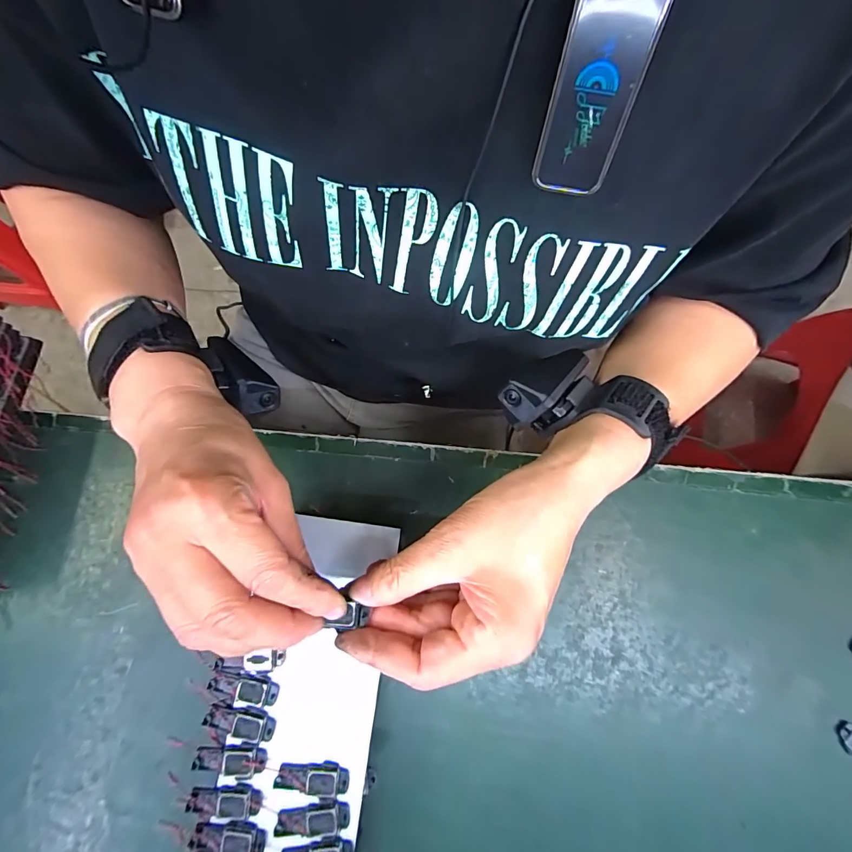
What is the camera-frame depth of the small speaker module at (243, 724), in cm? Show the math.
Edge pixels: (204, 717), (274, 729)
True size across the line of sight ≈ 4.0 cm
Size in pixels = √((274 - 204)² + (729 - 717)²) = 71 px
Focal length ≈ 420 px
Depth = focal length · true size / size in pixels = 420 · 4.0 / 71 = 23.7 cm
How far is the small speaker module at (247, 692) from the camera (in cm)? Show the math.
Edge pixels: (207, 684), (278, 694)
True size across the line of sight ≈ 4.1 cm
Size in pixels = √((278 - 207)² + (694 - 684)²) = 72 px
Depth = focal length · true size / size in pixels = 420 · 4.1 / 72 = 23.9 cm
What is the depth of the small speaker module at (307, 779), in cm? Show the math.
Edge pixels: (274, 779), (349, 779)
True size across the line of sight ≈ 4.1 cm
Size in pixels = 349 - 274 = 75 px
Depth = focal length · true size / size in pixels = 420 · 4.1 / 75 = 23.0 cm
